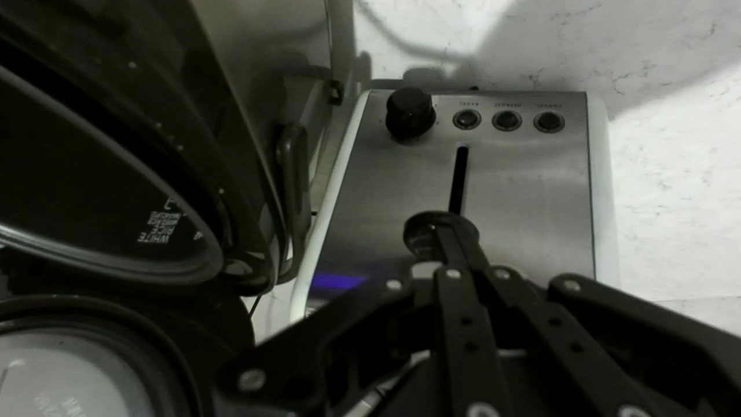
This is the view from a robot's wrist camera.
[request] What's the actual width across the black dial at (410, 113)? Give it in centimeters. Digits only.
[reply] 2.9
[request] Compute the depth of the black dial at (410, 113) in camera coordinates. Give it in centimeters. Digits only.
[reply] 24.3
